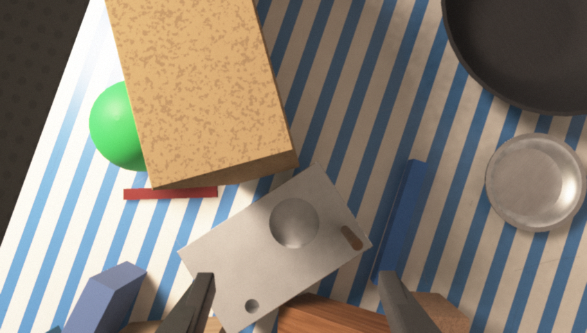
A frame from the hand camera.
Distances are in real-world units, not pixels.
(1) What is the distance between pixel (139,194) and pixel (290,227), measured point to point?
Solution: 12.9 centimetres.
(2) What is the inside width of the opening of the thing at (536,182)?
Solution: 6.8 centimetres.
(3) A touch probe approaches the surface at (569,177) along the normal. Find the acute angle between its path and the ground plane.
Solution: 48°.
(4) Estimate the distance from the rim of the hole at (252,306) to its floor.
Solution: 1.1 centimetres.
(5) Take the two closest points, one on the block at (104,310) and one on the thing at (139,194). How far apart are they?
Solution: 4.9 centimetres.
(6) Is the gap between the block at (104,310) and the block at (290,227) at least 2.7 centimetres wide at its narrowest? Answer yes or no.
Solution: Yes.
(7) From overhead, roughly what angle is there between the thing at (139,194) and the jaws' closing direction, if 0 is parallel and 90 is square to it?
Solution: 1°.
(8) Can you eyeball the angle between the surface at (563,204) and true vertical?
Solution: 47°.
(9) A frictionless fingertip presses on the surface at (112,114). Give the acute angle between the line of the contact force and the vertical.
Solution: 9°.
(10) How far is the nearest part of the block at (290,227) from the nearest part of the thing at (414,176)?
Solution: 1.6 centimetres.
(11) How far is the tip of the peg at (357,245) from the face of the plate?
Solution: 5.5 centimetres.
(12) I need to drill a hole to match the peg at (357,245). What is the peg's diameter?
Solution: 0.6 centimetres.
